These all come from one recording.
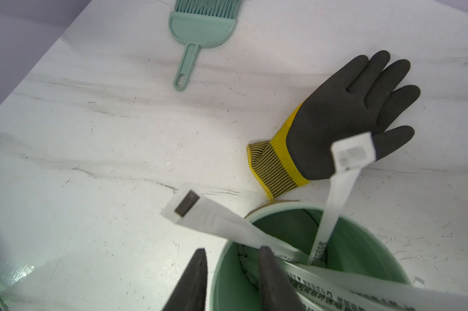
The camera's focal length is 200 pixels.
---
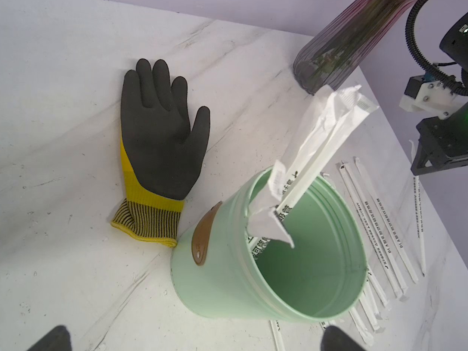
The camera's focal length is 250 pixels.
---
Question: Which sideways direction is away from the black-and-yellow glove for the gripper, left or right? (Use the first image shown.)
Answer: left

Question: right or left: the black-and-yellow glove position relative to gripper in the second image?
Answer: left

